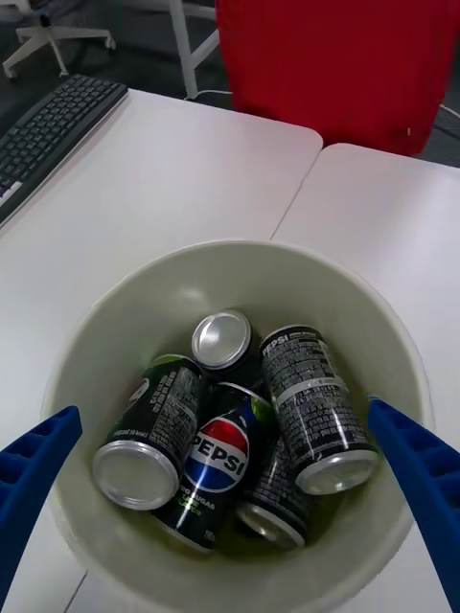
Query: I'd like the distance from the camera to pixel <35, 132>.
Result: Roughly 68 cm.
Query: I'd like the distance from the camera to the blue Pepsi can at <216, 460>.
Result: Roughly 25 cm.
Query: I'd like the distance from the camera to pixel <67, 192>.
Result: Roughly 62 cm.
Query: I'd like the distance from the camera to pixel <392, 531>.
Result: Roughly 17 cm.
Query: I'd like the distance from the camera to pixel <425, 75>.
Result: Roughly 53 cm.
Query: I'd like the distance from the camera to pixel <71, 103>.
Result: Roughly 71 cm.
